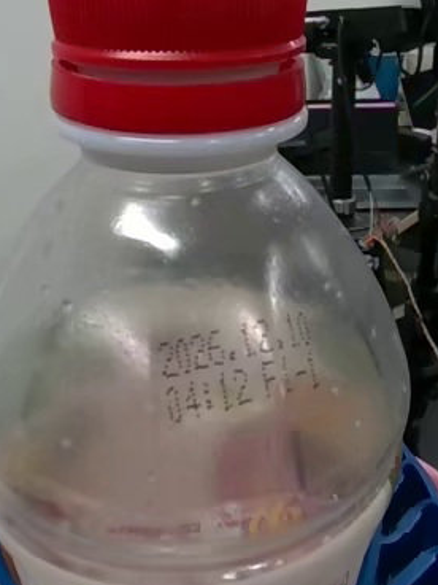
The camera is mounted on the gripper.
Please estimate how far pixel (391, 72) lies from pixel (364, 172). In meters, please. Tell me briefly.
The distance of pixel (391, 72) from pixel (364, 172) is about 0.73 metres.

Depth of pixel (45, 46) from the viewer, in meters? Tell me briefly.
Pixel (45, 46) appears at a camera distance of 1.55 metres.

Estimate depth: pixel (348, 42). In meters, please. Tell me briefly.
The z-distance from the camera to pixel (348, 42) is 0.75 metres.

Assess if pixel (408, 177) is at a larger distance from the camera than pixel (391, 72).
no

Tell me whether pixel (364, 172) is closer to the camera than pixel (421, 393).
no

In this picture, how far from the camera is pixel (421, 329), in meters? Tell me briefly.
Pixel (421, 329) has a depth from the camera of 0.87 metres.

